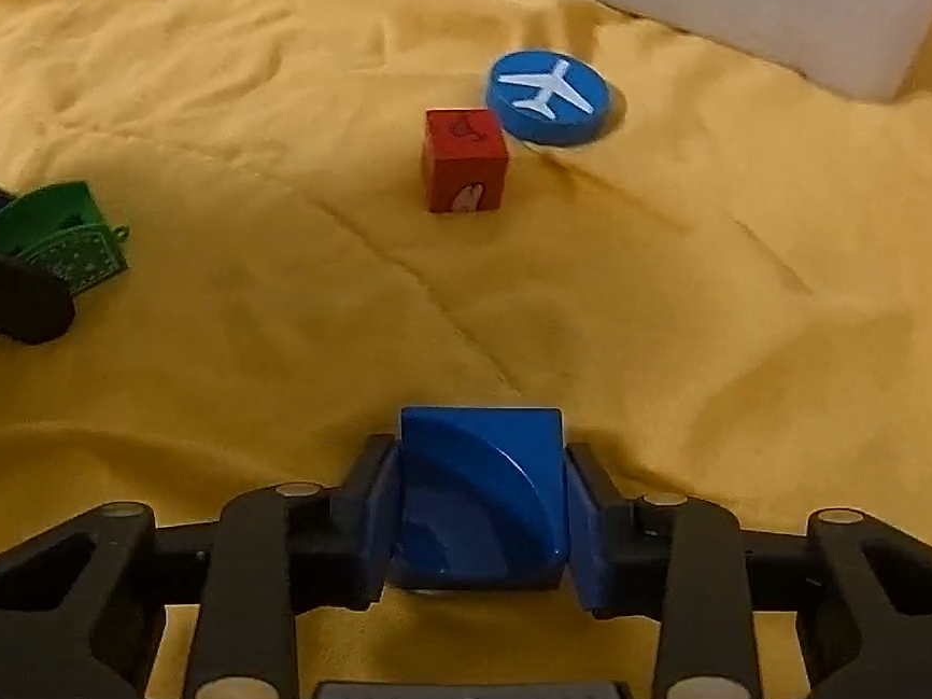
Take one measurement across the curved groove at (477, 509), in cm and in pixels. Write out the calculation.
True span ≈ 2.3 cm
Edge pixels: (474, 577), (482, 437)
Apparent span = √((482 - 474)² + (577 - 437)²) = 140 px
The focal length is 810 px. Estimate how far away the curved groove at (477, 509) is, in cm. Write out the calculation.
Distance from the camera = focal length × true span / apparent span = 810 × 2.3 / 140 = 13.3 cm
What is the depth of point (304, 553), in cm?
8.8
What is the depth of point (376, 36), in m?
0.250
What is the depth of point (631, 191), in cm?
21.2
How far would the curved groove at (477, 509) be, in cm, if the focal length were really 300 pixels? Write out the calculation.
Distance from the camera = focal length × true span / apparent span = 300 × 2.3 / 140 = 4.9 cm
